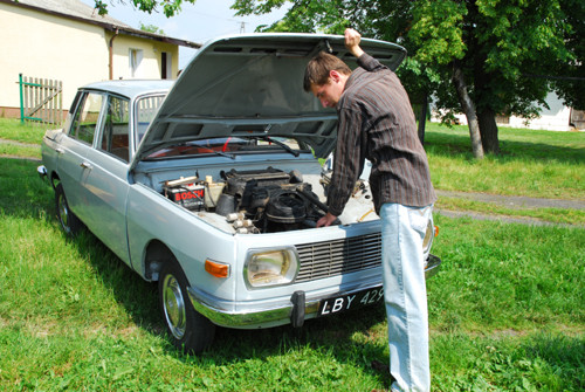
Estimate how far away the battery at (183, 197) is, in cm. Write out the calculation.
Endpoints: (166, 195), (204, 195)
True size ≈ 30.4 cm
Apparent size = 204 − 166 = 38 px
Focal length ≈ 480 px
Depth = focal length × true size / apparent size = 480 × 30.4 / 38 = 384.0 cm
